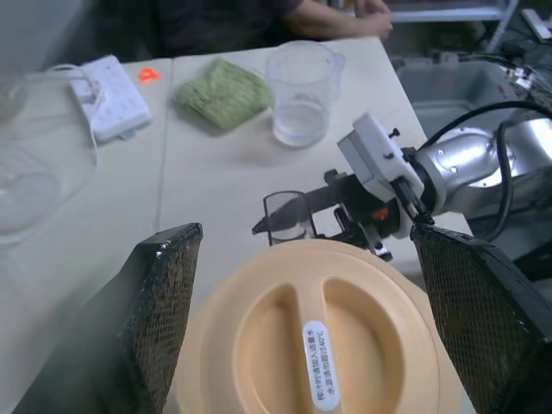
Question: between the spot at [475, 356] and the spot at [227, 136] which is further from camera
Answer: Farther: the spot at [227, 136]

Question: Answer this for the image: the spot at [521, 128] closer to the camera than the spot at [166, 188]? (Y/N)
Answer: Y

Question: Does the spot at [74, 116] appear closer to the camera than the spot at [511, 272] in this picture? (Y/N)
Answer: N

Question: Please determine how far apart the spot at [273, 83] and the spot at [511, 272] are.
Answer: I'd say 39.6 cm.

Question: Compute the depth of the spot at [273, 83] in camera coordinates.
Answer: Around 42.1 cm.

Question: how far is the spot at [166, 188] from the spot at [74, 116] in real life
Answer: I get 22.4 cm.

